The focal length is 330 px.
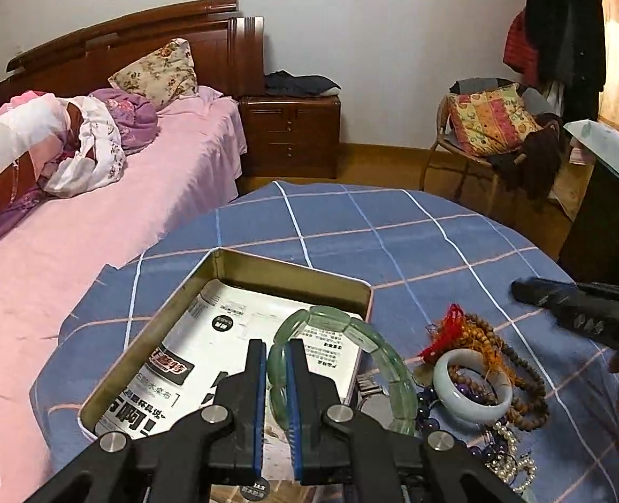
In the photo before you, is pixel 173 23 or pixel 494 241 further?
pixel 173 23

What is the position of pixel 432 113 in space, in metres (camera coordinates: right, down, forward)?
(0.873, -0.956, 2.051)

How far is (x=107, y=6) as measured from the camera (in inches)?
53.88

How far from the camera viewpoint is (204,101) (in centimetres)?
149.0

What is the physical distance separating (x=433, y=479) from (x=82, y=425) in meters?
0.189

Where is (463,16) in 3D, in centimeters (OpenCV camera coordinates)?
(106.9, -154.9, 160.0)

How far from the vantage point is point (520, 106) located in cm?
122.8

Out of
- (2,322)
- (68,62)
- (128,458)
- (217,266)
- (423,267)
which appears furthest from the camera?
(68,62)

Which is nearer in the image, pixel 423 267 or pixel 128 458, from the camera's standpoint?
pixel 128 458

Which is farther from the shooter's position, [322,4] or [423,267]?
[322,4]

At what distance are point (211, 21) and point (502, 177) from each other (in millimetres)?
1690

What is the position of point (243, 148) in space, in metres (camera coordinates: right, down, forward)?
(-0.335, -0.538, 1.634)

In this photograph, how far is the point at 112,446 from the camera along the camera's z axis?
0.056 metres

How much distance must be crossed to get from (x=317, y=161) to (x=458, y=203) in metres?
0.836

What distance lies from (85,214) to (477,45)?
7.936 feet

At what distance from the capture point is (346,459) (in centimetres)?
6.6

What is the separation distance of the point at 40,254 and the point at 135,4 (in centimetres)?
185.1

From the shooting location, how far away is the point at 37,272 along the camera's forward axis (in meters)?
0.507

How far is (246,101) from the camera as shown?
1.611 m

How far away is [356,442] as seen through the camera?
0.222 ft

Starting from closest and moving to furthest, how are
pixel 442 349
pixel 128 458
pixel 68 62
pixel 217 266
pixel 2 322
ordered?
pixel 128 458 → pixel 442 349 → pixel 217 266 → pixel 2 322 → pixel 68 62

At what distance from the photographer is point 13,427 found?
259 mm

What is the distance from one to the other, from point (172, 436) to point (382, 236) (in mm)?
355
